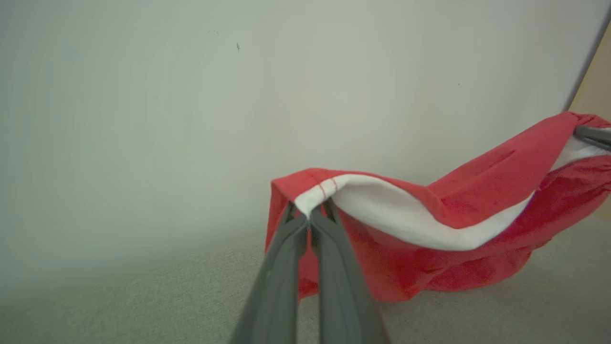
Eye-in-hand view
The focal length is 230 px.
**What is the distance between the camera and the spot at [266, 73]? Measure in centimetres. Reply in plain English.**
Roughly 37.1 cm from the viewpoint.

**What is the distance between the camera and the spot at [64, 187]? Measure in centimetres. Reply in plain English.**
Roughly 28.8 cm from the viewpoint.

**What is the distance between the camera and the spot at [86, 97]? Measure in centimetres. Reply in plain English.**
Roughly 26.8 cm from the viewpoint.

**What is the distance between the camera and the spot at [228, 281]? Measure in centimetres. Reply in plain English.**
Roughly 22.7 cm from the viewpoint.

